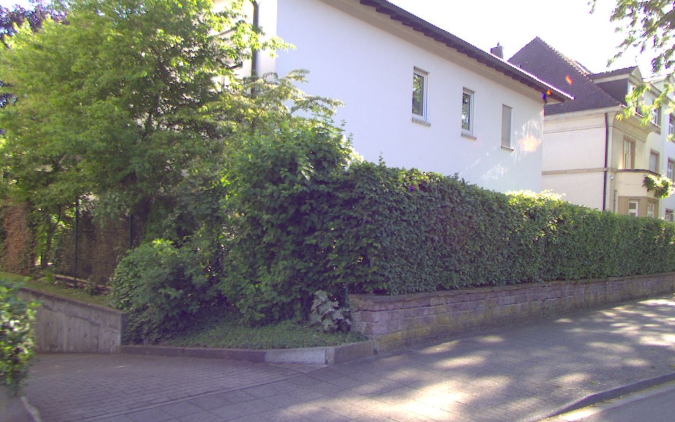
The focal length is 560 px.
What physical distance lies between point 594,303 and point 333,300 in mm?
7335

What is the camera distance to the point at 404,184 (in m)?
7.29

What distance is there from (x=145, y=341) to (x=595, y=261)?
941 cm

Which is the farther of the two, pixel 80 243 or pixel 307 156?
pixel 80 243

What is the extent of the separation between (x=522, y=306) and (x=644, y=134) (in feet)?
87.8

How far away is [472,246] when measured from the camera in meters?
8.37

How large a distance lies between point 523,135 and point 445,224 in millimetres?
14642

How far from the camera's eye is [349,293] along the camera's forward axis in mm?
7228

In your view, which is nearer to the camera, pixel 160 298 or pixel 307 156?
pixel 307 156

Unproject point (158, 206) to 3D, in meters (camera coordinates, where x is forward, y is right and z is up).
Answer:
(10.55, -3.43, 0.09)

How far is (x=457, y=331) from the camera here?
8.29 m

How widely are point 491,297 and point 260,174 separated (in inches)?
167

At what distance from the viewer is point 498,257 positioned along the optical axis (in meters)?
9.08

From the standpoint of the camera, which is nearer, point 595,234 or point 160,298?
point 160,298

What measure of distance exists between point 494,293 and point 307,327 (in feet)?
11.8

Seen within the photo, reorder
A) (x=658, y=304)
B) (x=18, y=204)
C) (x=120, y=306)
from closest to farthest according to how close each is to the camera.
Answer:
1. (x=120, y=306)
2. (x=658, y=304)
3. (x=18, y=204)

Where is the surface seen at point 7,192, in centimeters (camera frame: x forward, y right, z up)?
(1690, -1025, 55)

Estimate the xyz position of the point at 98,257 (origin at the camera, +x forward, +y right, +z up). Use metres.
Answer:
(12.81, -5.62, -1.05)

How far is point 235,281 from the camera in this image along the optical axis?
8287mm

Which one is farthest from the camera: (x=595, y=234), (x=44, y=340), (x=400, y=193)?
(x=595, y=234)

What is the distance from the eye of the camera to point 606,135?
1144 inches

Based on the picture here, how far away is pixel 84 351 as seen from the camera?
9524mm

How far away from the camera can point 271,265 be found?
7.98 meters
